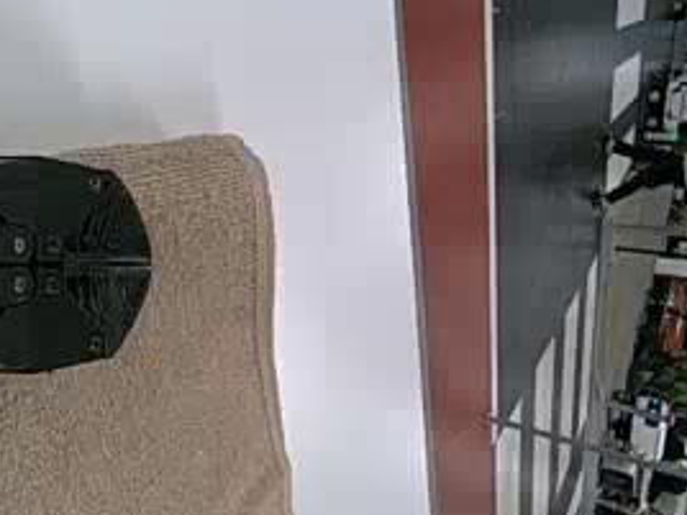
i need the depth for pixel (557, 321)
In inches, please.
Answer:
I'd say 189.5 in.
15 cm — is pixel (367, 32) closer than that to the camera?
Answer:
Nope
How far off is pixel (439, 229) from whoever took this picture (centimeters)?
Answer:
I'd say 269.8 cm.
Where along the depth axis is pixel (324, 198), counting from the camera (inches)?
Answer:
13.6 in from the camera.
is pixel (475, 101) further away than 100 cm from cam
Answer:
Yep
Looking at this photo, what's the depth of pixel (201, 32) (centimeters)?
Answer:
Estimated at 25.4 cm.
